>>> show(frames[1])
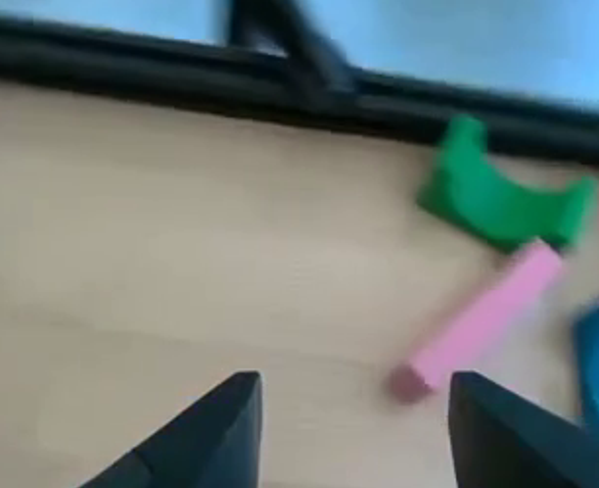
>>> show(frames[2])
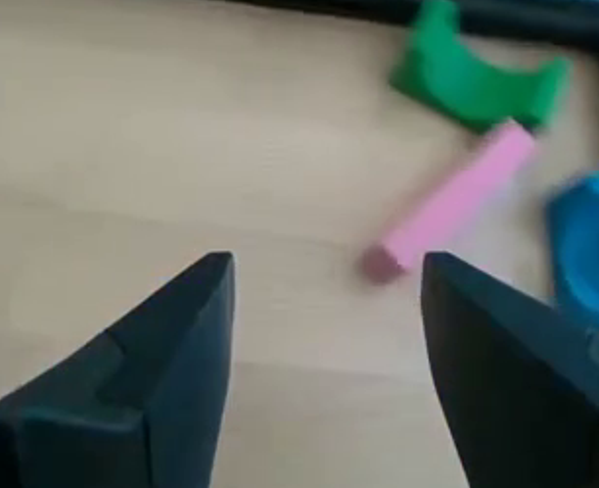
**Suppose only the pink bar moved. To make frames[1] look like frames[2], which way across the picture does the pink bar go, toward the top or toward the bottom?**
toward the top

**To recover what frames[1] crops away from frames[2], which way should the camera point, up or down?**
down

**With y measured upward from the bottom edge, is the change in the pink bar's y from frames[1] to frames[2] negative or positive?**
positive

